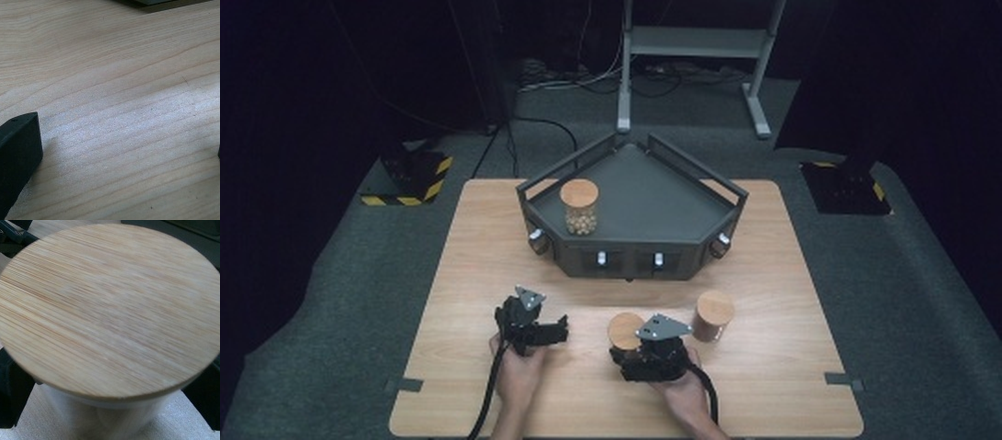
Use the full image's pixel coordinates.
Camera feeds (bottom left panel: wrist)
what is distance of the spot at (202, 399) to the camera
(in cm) Roughly 8.0 cm from the viewpoint.
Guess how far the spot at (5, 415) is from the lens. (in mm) It's roughly 66 mm from the lens.
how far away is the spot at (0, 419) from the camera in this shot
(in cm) 6.7 cm from the camera.
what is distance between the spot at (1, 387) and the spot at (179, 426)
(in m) About 0.100 m.
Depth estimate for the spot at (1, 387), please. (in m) I'd estimate 0.064 m.
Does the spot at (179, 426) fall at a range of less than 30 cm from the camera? Yes.
